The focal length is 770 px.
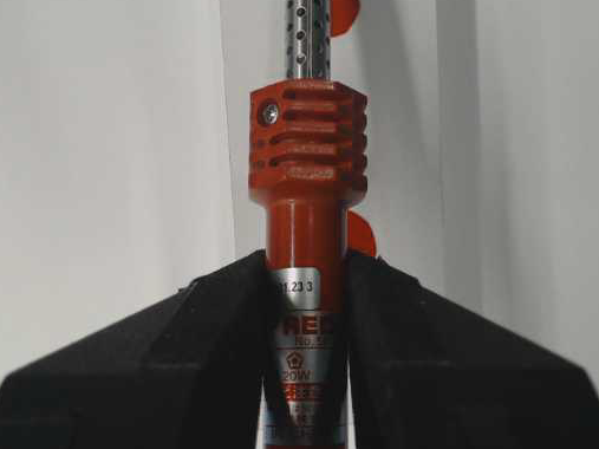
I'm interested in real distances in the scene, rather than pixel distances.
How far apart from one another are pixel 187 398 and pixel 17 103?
0.165 metres

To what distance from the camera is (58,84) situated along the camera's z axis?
8.56 inches

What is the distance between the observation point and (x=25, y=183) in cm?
22.0

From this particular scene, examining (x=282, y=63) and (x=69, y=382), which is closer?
(x=69, y=382)

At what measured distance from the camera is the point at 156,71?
0.710 feet

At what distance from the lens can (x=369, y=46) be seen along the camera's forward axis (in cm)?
19.6

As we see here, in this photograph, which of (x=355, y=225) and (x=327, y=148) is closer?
(x=327, y=148)

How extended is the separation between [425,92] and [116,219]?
0.093 m

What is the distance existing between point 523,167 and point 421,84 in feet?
0.131

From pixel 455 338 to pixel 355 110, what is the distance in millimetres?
71

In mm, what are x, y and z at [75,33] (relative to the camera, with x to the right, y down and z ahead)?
(-62, -53, 216)

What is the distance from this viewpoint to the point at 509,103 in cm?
21.4

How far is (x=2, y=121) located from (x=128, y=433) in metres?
0.169

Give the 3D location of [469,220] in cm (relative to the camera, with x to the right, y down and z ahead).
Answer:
(4.8, -0.1, 21.6)

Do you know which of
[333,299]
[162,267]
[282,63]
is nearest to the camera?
[333,299]

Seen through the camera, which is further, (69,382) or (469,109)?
(469,109)

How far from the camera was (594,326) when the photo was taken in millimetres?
217

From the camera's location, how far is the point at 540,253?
0.709 ft

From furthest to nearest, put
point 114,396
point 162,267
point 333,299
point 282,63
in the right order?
1. point 162,267
2. point 282,63
3. point 333,299
4. point 114,396

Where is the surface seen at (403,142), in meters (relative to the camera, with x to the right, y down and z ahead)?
(0.027, -0.021, 0.199)

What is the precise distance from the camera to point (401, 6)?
197 mm

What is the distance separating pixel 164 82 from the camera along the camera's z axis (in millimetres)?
216

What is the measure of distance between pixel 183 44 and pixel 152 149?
1.20 inches
